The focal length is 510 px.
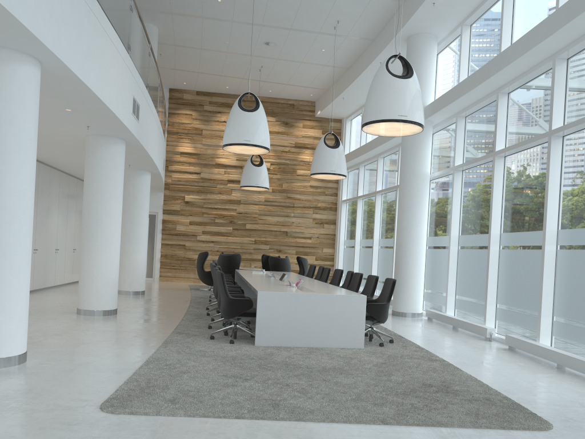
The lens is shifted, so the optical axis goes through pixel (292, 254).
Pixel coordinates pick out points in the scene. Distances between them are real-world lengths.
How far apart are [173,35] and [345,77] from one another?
506 cm

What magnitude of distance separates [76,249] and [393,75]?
11451mm

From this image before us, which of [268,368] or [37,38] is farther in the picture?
[268,368]

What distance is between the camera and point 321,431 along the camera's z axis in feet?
12.0

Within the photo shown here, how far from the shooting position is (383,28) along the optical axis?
39.6 feet

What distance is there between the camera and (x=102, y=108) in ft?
22.7

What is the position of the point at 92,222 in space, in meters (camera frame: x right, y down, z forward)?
(-3.41, -0.56, 8.66)

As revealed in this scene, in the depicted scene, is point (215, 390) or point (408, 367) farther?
point (408, 367)

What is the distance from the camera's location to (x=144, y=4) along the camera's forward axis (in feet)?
37.8

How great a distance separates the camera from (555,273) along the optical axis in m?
7.16

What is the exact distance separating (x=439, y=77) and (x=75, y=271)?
11.3 meters

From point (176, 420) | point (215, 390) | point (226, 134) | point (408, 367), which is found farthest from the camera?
point (226, 134)

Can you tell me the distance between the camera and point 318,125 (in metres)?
18.2

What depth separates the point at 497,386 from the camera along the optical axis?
17.4 ft

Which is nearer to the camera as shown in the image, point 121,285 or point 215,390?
point 215,390

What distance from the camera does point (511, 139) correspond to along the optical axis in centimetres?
854

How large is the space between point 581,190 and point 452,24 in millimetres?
5444

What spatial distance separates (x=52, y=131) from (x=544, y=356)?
27.5 feet

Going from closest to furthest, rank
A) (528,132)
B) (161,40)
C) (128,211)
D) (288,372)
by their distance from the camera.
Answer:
(288,372) → (528,132) → (128,211) → (161,40)

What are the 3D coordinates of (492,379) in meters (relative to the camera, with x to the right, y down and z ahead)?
(2.20, 1.38, 5.58)

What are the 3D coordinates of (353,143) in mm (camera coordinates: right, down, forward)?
(2124, -3888, 17688)

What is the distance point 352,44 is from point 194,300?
7642 millimetres

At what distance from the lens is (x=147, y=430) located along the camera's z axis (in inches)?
138
